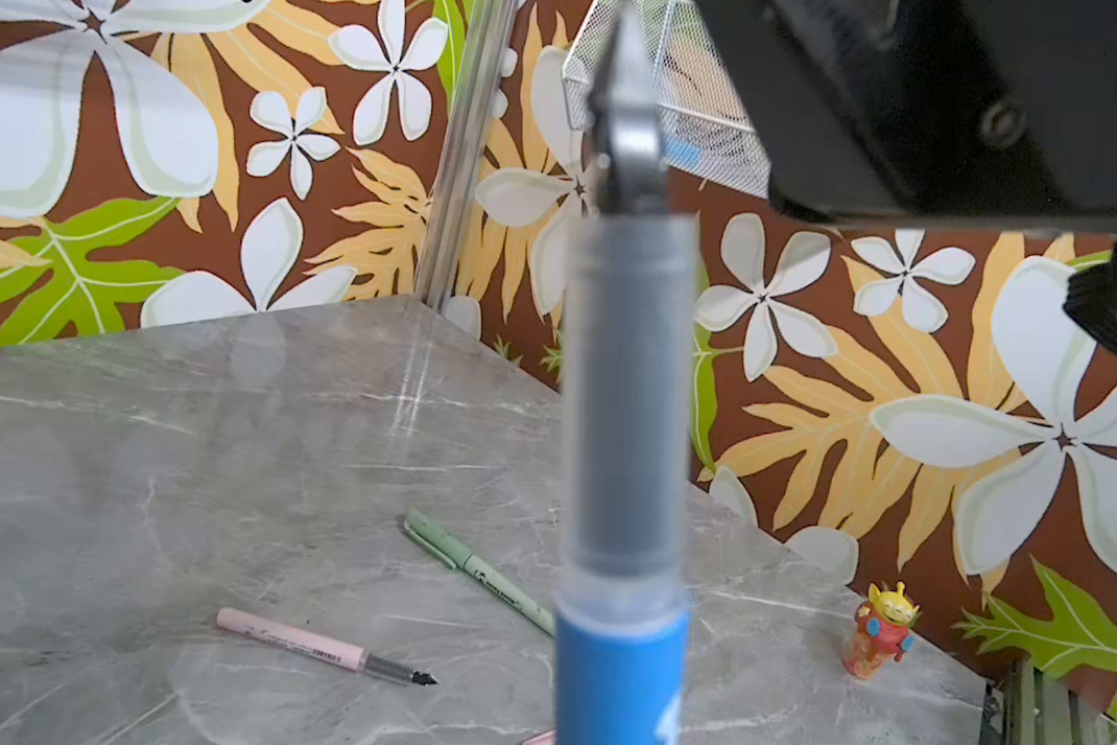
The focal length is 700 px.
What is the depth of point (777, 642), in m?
0.538
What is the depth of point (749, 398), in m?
0.711
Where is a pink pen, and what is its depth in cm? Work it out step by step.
Location: (321, 646)
Edge pixels: (217, 615), (435, 684)
Apparent span = sqrt((435 - 217)^2 + (684 - 615)^2) = 229 px
Physical span: about 12.4 cm
Distance = focal length * physical span / apparent span = 700 * 12.4 / 229 = 37.9 cm
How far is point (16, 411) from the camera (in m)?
0.466
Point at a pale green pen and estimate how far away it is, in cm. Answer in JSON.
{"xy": [477, 573], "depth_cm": 48.1}
